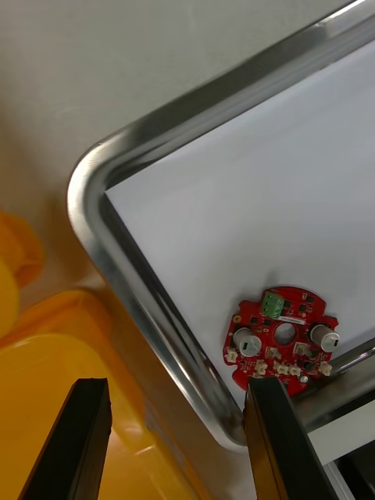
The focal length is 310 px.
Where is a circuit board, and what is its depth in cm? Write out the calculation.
Position in the image: (277, 333)
Opposite edges: (228, 333), (335, 346)
Apparent size = sqrt((335 - 228)^2 + (346 - 333)^2) = 108 px
Actual size: about 7.9 cm
Depth = focal length * actual size / apparent size = 310 * 7.9 / 108 = 22.7 cm
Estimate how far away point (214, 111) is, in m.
0.173
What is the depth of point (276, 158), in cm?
20.3
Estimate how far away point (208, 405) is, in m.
0.221
